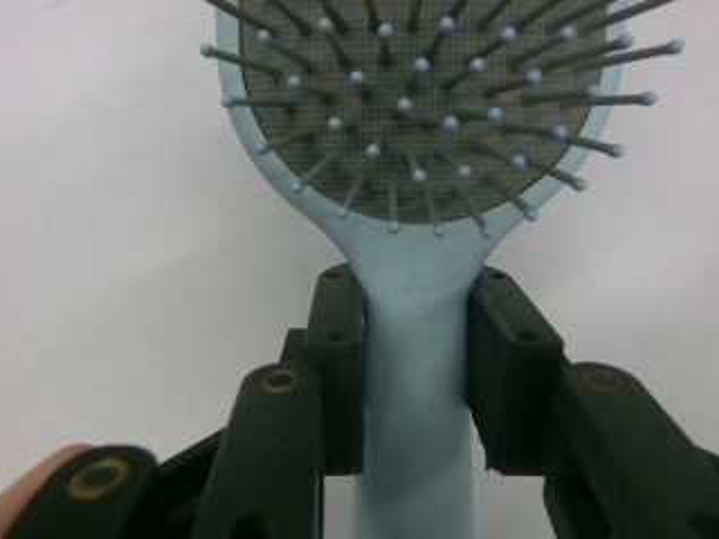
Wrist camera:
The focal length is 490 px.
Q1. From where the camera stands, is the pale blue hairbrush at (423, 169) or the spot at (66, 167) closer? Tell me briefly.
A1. The pale blue hairbrush at (423, 169), I think.

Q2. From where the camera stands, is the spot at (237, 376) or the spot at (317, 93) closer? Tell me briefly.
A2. The spot at (317, 93), I think.

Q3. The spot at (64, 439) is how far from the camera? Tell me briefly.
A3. Somewhere near 15.8 cm.

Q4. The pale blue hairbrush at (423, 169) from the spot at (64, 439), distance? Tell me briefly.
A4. roughly 14.9 cm

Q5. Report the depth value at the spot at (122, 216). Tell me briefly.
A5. Depth: 16.8 cm.

